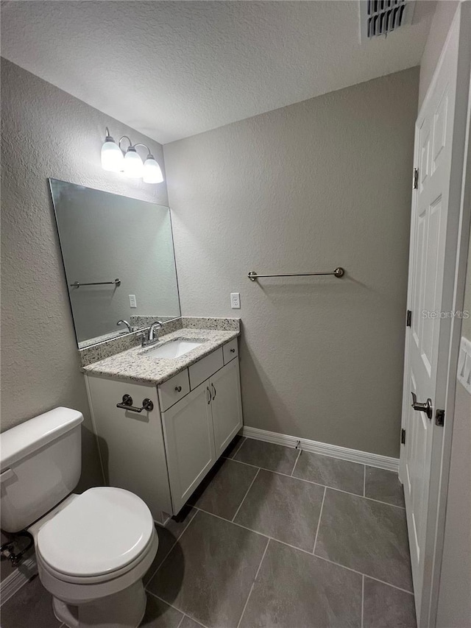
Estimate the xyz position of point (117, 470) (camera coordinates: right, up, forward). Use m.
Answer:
(-0.67, -0.88, 1.53)

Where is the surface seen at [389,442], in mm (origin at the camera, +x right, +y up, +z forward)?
(993, -829, 1745)

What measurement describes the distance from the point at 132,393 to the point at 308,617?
1.16 metres

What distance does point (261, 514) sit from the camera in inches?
59.4

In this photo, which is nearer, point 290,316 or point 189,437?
point 189,437

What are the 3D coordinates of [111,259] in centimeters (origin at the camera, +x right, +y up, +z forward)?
(-79, 35, 173)

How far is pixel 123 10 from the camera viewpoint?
991 mm

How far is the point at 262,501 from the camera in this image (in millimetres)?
1587

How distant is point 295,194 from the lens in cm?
172

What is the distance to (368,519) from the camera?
144 centimetres

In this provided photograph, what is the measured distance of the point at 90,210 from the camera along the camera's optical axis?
1.56m

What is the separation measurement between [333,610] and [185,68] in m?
2.43

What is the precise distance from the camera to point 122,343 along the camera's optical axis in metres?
1.73

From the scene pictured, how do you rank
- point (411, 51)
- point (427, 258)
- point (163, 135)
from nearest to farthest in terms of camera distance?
point (427, 258) → point (411, 51) → point (163, 135)

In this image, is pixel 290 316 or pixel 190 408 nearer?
pixel 190 408

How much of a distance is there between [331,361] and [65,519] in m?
1.58

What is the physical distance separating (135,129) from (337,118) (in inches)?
50.2

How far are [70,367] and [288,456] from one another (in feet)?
5.06

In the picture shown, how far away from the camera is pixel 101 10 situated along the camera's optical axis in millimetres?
985

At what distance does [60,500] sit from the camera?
1.21 meters

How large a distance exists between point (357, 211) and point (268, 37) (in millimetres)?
923

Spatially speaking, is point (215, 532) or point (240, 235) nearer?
point (215, 532)

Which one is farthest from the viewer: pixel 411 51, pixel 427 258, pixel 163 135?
pixel 163 135
